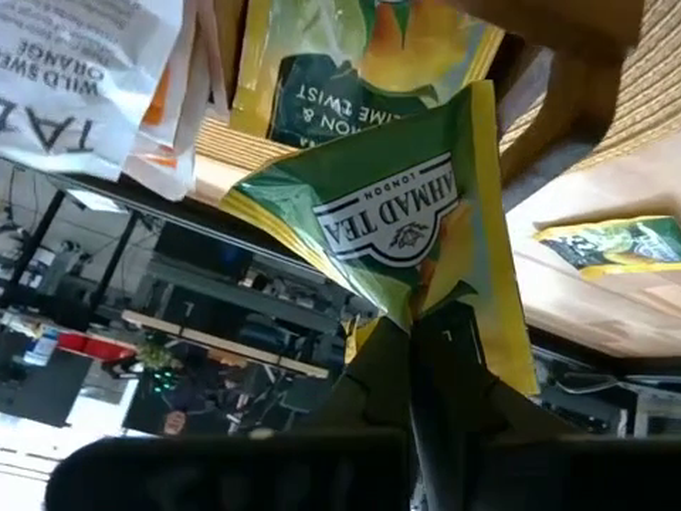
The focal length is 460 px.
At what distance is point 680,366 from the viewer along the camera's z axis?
40.1 cm

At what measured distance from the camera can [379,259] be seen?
9.4cm

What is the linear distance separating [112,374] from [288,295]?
1132mm

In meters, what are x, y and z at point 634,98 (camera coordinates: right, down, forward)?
(0.104, -0.055, 0.154)

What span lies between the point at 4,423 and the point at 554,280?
12.351 ft

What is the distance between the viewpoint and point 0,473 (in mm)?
3069

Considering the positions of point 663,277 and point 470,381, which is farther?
point 663,277

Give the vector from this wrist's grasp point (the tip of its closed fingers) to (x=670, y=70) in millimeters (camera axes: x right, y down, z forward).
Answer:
(88, -79, 31)

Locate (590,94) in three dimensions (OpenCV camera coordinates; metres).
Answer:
(0.043, -0.028, 0.076)

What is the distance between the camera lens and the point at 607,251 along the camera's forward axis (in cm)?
26.0

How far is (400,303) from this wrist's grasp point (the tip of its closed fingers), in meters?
0.02

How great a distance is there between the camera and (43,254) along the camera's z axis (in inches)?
120.58

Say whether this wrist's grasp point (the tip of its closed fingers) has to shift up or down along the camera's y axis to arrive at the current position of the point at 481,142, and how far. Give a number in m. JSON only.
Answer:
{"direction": "up", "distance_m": 0.044}

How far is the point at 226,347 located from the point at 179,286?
1.445 feet

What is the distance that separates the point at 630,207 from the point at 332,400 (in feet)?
0.69

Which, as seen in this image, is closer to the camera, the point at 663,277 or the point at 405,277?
the point at 405,277

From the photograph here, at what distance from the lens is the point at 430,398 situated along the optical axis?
0.08 meters

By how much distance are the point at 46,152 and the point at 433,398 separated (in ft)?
0.33

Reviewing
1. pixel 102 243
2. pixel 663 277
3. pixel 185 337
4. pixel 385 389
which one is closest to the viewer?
pixel 385 389

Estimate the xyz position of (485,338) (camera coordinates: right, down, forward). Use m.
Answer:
(0.031, 0.018, 0.097)

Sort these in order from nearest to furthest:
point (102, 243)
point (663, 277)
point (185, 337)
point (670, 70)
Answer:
point (670, 70) → point (663, 277) → point (185, 337) → point (102, 243)

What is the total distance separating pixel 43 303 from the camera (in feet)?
9.23

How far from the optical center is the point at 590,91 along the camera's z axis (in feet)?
0.25

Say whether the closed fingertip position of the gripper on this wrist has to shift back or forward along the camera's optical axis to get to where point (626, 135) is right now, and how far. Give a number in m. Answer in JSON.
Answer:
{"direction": "forward", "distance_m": 0.063}

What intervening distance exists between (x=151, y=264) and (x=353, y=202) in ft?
8.56

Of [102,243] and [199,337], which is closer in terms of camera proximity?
[199,337]

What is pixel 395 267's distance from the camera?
0.10 m
